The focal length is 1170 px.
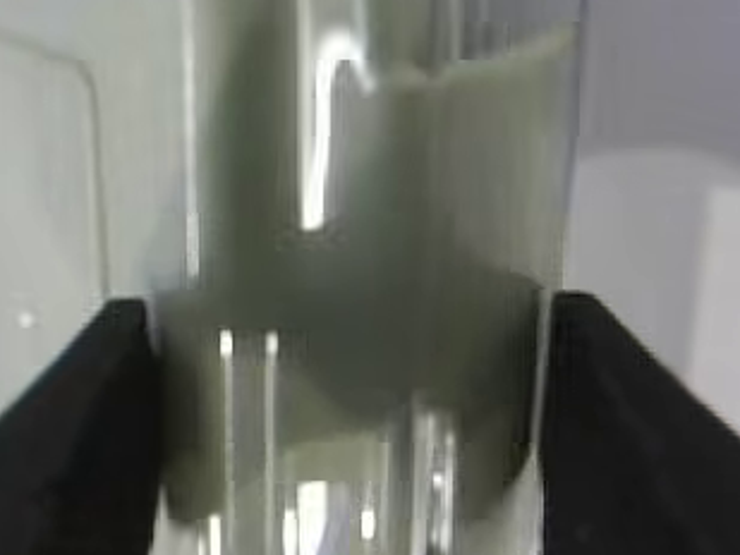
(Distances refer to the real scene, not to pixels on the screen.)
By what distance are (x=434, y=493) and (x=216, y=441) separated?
2.0 centimetres

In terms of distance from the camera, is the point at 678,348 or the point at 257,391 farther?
the point at 678,348

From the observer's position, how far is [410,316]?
0.100 m

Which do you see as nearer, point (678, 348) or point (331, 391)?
point (331, 391)

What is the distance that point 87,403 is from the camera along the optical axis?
0.313 ft

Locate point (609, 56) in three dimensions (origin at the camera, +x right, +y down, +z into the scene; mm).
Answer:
(30, -27, 143)

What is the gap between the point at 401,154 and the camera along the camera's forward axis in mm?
94

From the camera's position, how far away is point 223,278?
0.101 m

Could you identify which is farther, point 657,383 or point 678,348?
point 678,348

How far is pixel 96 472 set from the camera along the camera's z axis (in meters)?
0.094

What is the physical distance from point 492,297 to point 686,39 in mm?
50

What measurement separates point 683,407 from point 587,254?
0.202 ft

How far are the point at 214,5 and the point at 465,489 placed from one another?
5.0 centimetres

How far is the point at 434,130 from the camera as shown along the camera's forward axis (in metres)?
0.093

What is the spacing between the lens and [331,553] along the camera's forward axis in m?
0.112

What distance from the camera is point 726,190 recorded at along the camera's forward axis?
0.139 meters

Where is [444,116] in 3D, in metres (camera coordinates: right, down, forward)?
(0.006, -0.013, 0.093)

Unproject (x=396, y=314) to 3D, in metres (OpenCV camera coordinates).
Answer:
(0.002, 0.003, 0.100)

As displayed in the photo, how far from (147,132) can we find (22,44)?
0.073ft

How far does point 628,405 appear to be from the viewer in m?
0.095

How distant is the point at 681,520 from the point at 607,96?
0.248 feet
